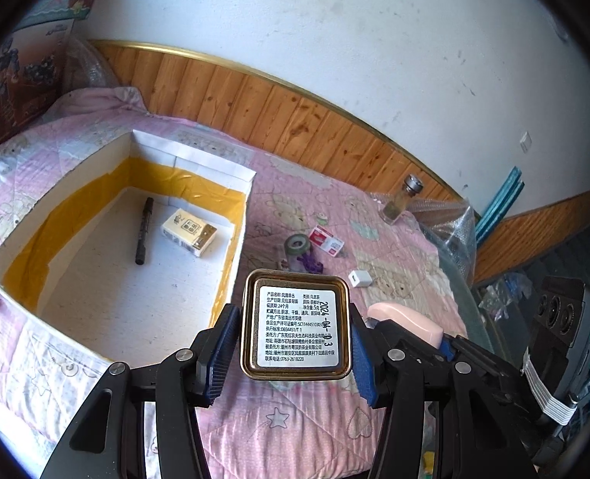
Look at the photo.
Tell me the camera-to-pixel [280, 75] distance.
Approximately 57.3 cm.

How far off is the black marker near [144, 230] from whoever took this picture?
Approximately 30.4 cm.

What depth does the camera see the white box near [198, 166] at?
Approximately 33.1 cm.

